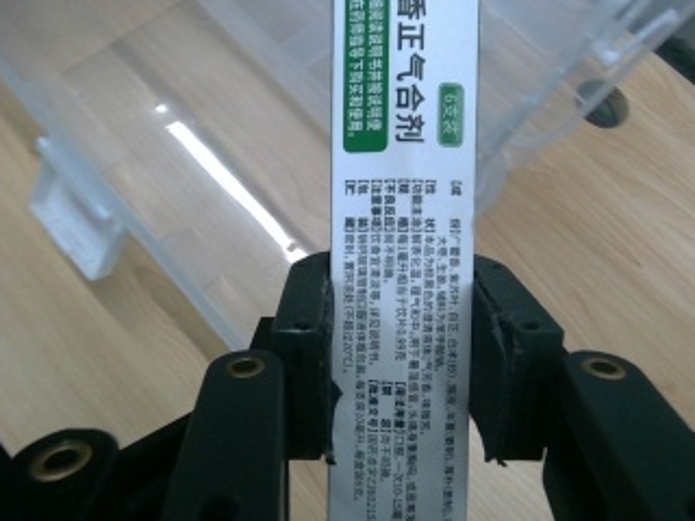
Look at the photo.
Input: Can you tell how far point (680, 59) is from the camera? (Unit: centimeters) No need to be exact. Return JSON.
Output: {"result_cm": 120}
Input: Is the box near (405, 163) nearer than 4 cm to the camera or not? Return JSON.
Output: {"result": false}
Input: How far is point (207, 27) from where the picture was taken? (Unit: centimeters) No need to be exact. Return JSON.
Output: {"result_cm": 40}
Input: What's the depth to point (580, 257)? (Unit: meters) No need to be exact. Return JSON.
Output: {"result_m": 0.37}
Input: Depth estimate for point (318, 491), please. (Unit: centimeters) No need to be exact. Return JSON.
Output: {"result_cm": 30}
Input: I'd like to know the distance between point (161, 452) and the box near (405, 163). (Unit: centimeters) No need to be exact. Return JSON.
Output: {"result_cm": 7}
